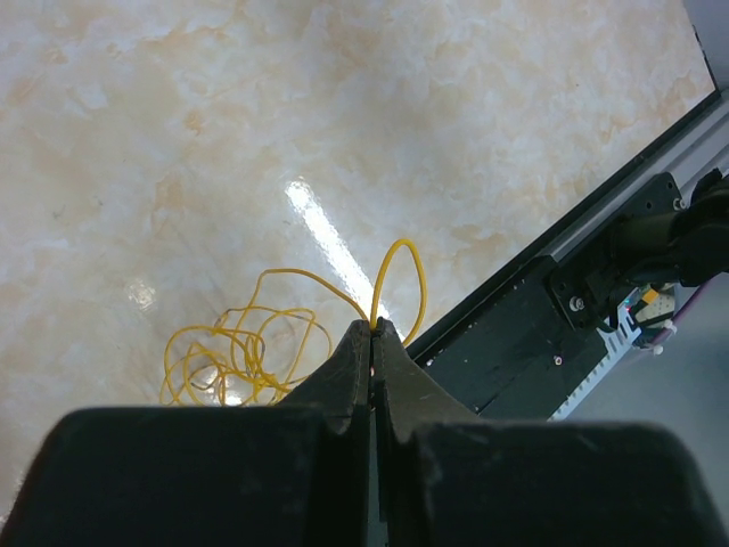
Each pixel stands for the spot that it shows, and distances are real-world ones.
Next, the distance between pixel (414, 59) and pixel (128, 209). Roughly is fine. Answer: about 23 centimeters
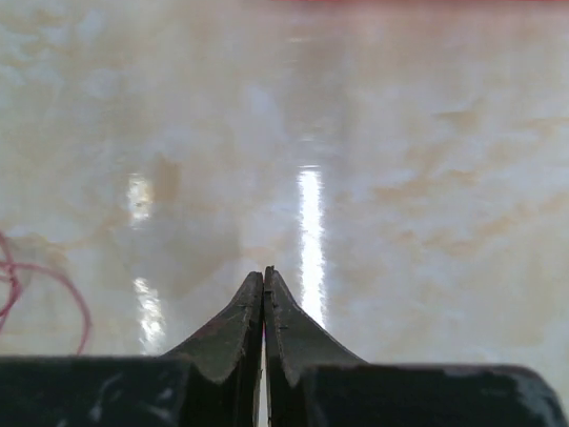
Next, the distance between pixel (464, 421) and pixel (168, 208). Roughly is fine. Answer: about 15 centimeters
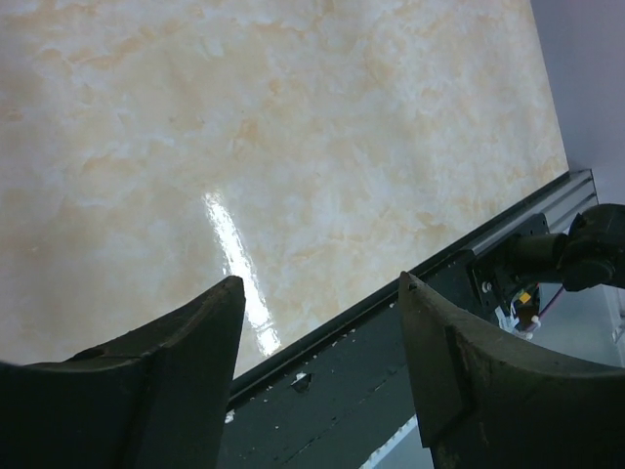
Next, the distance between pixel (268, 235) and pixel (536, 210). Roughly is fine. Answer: about 44 centimeters
